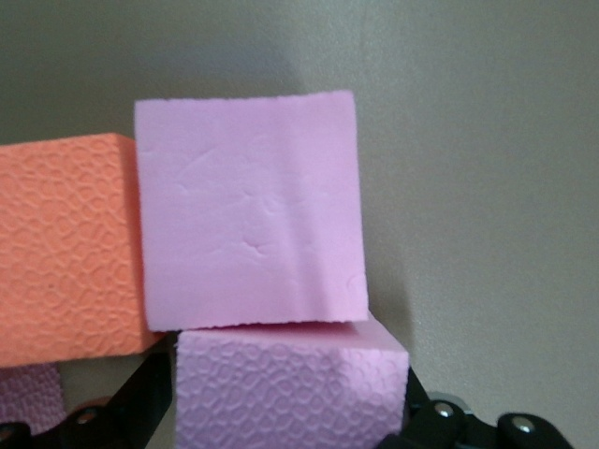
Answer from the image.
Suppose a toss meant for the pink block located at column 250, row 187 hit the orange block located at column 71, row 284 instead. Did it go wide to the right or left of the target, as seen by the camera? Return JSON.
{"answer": "left"}
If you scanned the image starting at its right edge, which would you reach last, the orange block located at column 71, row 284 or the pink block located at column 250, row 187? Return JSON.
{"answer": "the orange block"}
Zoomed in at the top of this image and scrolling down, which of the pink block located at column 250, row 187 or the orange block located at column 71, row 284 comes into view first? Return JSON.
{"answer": "the pink block"}
